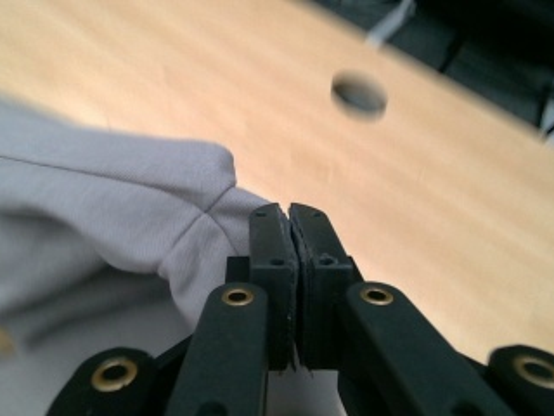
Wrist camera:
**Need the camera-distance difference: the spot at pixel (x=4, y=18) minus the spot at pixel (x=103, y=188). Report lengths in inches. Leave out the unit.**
6.7

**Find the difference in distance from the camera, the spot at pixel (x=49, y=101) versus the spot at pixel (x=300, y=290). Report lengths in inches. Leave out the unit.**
6.6

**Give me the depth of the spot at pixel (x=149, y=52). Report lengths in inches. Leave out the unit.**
11.7

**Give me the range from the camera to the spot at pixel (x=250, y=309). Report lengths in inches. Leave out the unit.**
2.5

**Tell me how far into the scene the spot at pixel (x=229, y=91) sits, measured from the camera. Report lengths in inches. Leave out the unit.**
11.7

